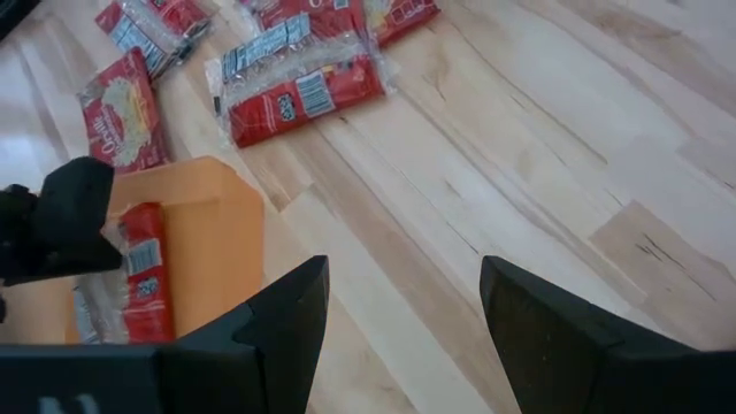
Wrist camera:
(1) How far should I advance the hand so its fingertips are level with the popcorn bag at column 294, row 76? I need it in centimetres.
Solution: About 26.7cm.
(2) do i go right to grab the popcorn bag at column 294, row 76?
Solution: No.
